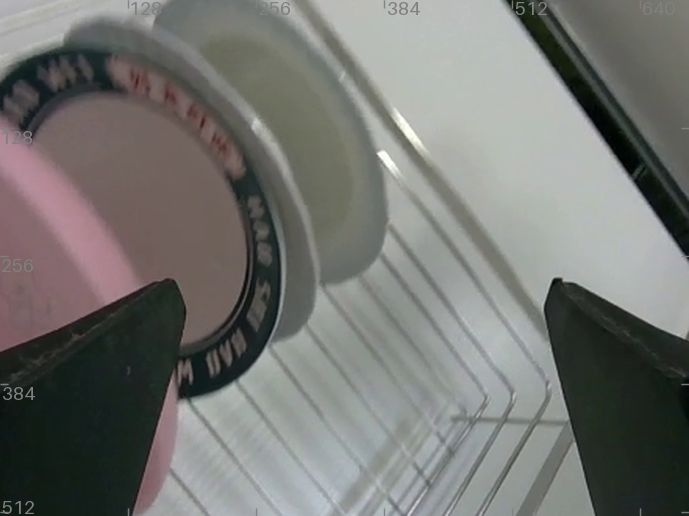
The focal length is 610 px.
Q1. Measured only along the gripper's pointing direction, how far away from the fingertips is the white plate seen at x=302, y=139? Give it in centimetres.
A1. ~14.7 cm.

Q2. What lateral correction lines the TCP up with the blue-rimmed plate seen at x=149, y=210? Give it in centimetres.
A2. 10.7 cm to the left.

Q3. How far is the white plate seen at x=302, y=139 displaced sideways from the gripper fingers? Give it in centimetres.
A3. 3.5 cm to the left.

